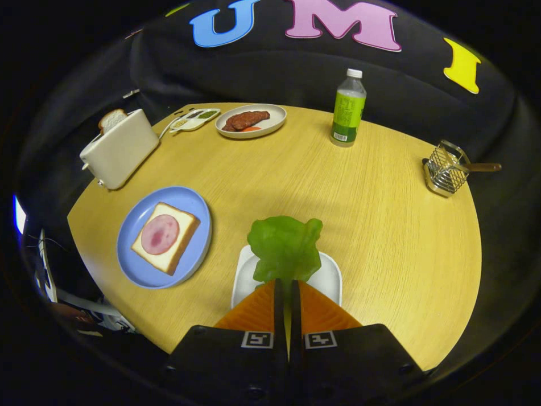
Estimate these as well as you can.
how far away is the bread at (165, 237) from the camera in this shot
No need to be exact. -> The bread at (165, 237) sits about 263 mm away.
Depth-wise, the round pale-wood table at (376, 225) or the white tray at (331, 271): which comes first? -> The white tray is closest.
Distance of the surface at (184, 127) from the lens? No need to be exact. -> 529 mm.
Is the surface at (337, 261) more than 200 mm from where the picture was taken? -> yes
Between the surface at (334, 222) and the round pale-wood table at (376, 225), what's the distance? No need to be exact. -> ~71 mm
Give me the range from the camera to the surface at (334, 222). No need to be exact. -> That's 281 mm.
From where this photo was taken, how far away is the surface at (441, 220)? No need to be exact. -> It's 249 mm away.
